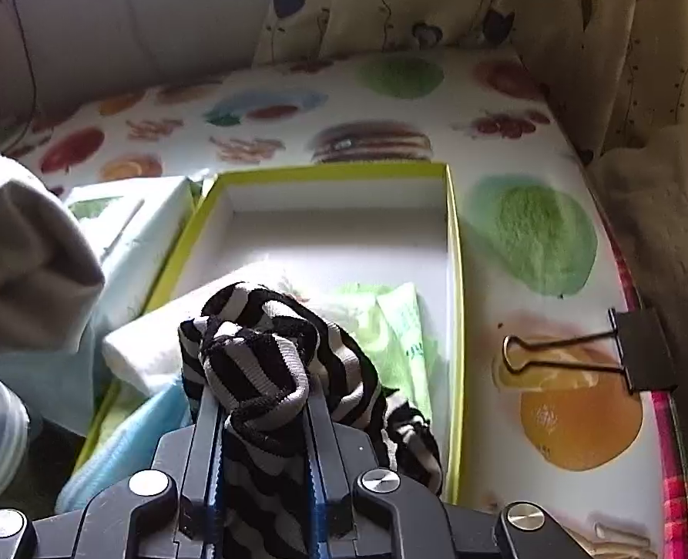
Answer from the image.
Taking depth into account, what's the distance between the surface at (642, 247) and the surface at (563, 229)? 24.0cm
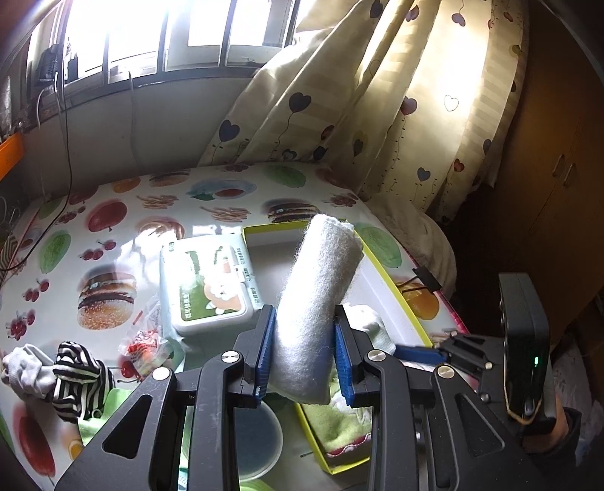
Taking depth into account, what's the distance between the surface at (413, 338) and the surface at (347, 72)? 47.7cm
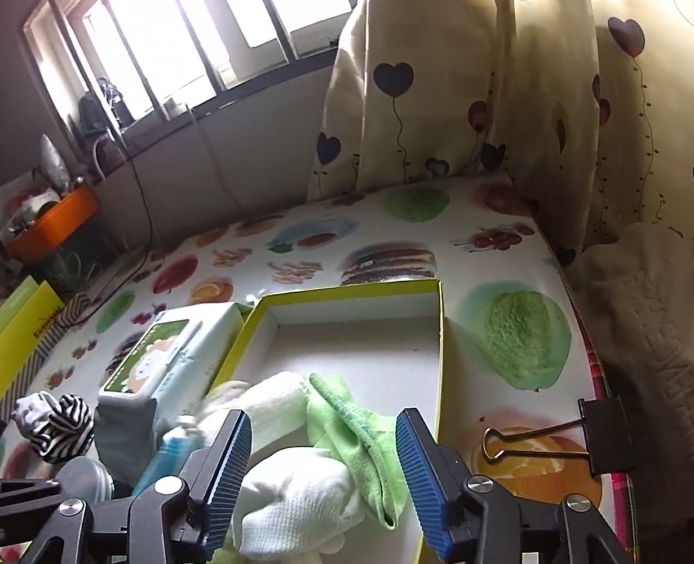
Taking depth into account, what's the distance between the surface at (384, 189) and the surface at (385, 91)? 15.4cm
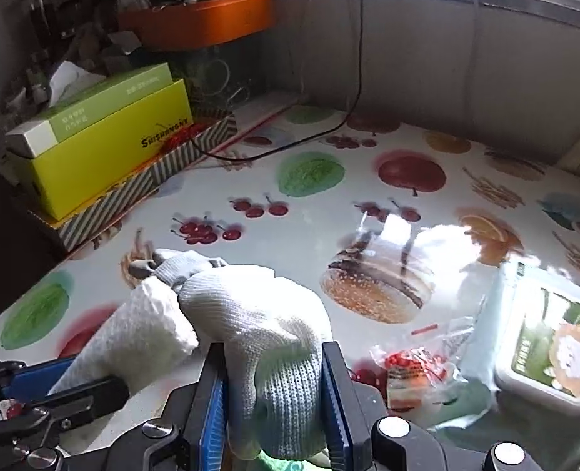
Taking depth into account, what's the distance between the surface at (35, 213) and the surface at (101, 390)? 41.4cm
